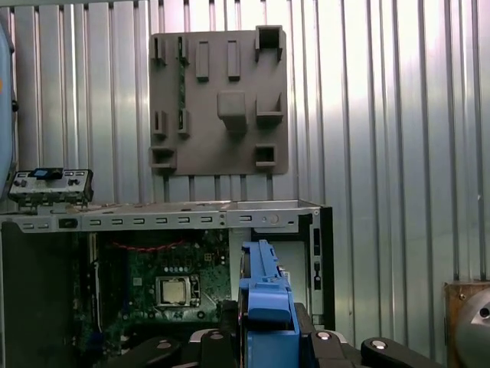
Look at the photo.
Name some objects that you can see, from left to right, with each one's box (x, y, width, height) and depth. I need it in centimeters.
1. green motherboard: [74, 230, 157, 137], 44.8 cm
2. gray plastic holder board: [149, 26, 140, 150], 31.9 cm
3. brown wooden box: [445, 281, 45, 87], 44.6 cm

